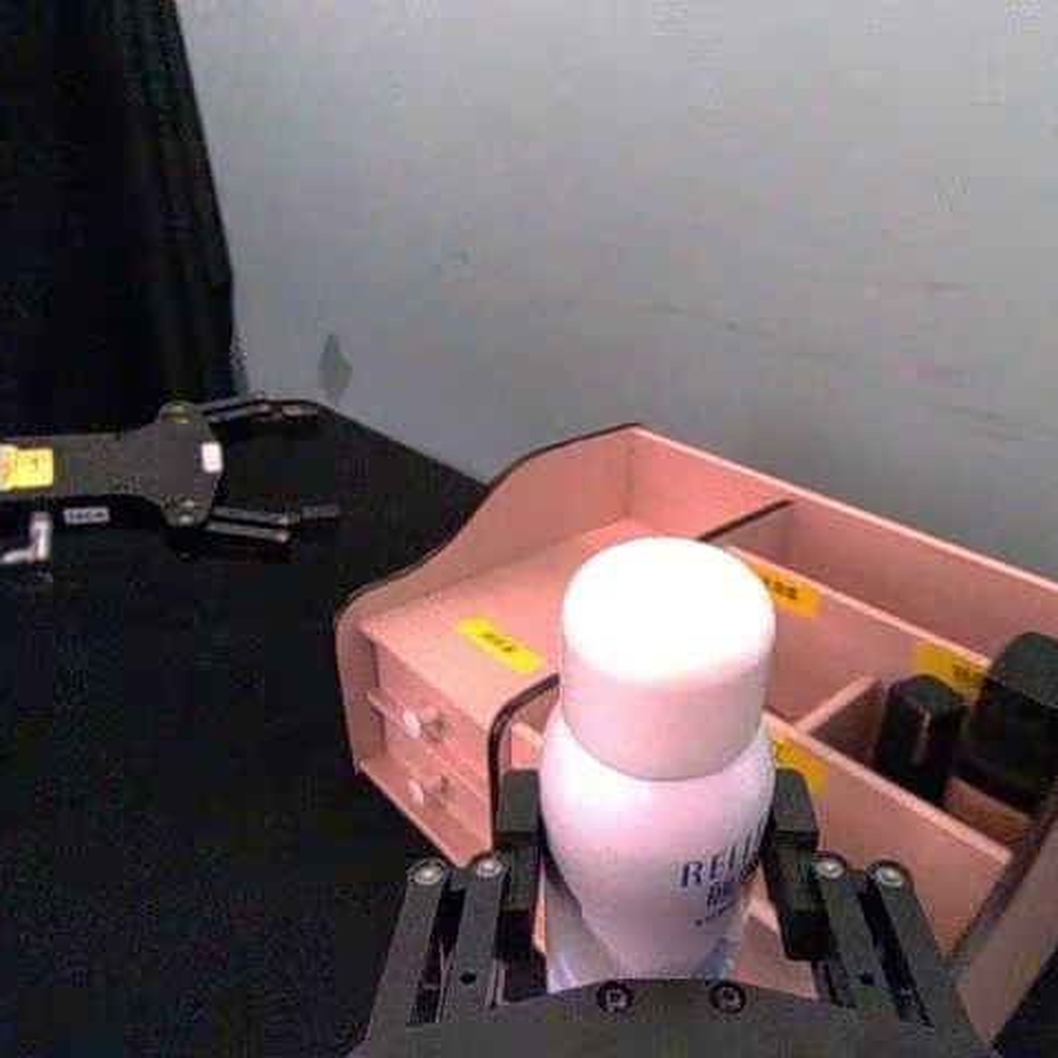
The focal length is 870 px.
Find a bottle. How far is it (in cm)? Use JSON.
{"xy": [657, 754], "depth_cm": 12.9}
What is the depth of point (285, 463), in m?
0.767
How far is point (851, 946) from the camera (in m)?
0.122
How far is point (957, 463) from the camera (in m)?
0.449
